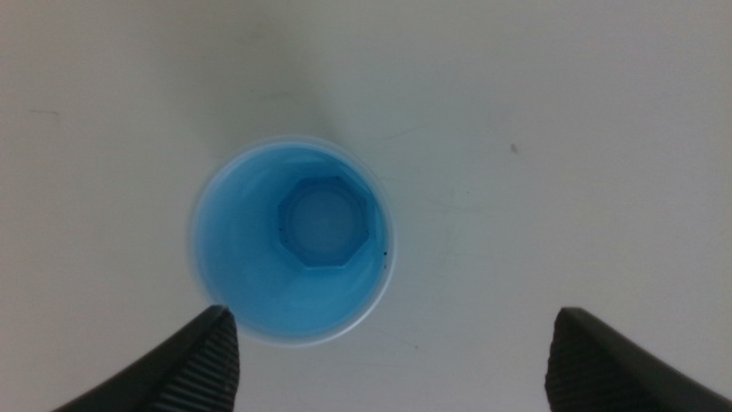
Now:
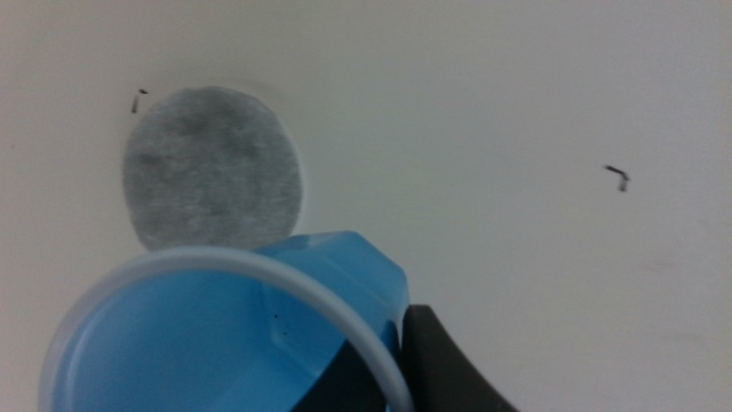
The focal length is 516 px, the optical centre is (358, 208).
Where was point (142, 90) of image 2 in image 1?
out of view
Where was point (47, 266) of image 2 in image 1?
out of view
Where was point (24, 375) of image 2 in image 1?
out of view
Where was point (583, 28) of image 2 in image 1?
out of view
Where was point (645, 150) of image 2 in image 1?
out of view
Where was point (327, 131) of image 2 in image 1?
out of view
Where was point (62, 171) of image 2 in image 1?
out of view
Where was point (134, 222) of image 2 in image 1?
out of view
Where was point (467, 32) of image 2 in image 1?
out of view
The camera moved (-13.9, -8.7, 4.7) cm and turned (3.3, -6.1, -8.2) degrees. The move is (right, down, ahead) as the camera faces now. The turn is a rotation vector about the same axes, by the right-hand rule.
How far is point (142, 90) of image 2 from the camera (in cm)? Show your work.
Same point in image 1: out of view, so can't triangulate
Depth ≈ 24.9 cm
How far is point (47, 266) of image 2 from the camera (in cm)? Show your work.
Same point in image 1: out of view, so can't triangulate
Depth ≈ 25.5 cm
